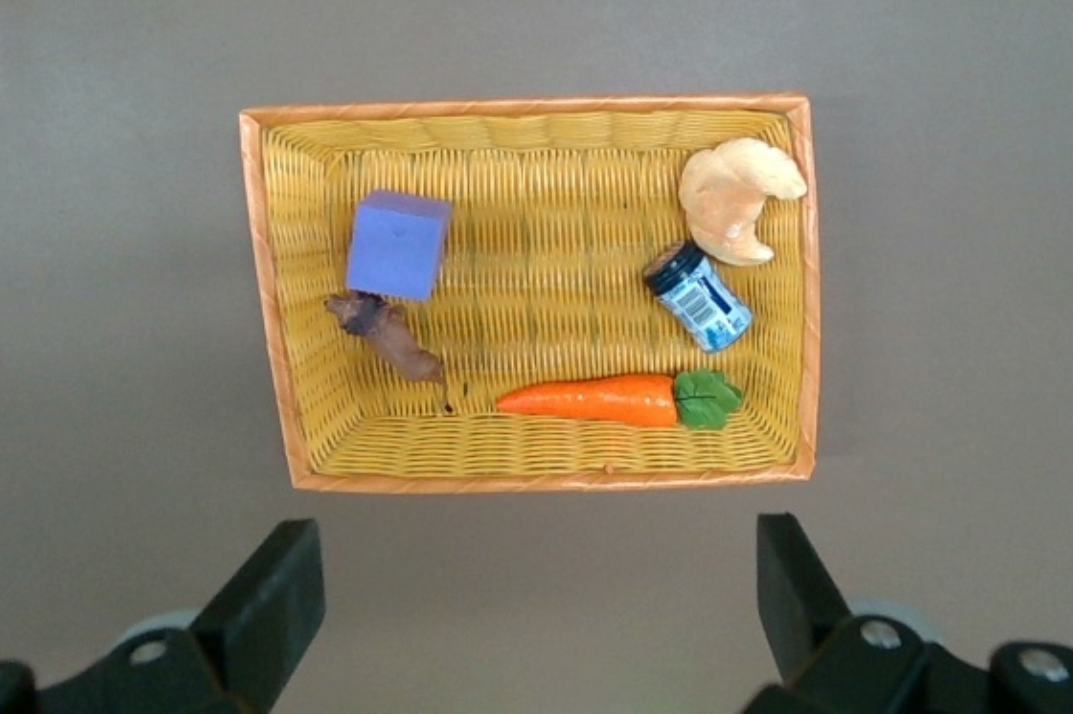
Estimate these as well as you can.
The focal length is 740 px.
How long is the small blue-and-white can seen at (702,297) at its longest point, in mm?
Roughly 81 mm at its longest.

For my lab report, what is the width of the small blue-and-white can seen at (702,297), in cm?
4.4 cm

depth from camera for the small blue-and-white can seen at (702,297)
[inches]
21.5 in or so.

